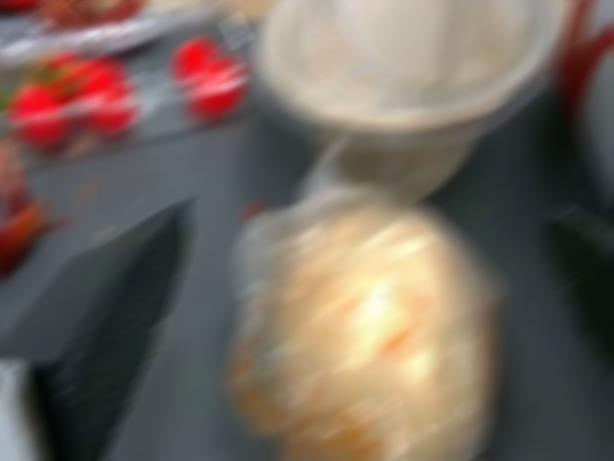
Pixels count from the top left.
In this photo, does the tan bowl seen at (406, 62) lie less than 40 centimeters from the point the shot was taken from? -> yes
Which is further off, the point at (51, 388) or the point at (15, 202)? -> The point at (15, 202) is farther.
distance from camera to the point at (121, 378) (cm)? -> I'd estimate 9.0 centimeters.
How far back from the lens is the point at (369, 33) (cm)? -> 25.7 centimeters or so.
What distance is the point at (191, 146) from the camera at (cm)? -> Maybe 27.0 centimeters.
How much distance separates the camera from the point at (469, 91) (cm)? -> It's about 16.9 centimeters away.
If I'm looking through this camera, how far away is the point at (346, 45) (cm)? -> The depth is 24.5 centimeters.
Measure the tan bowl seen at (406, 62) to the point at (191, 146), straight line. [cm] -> About 13.7 centimeters.
